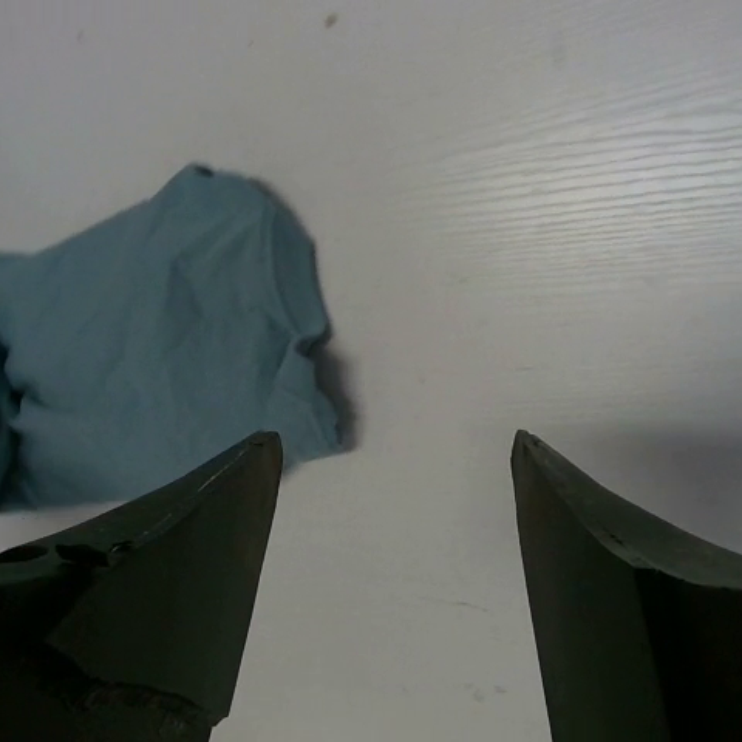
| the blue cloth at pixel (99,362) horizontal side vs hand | left |
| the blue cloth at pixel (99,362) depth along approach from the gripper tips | 18 centimeters |
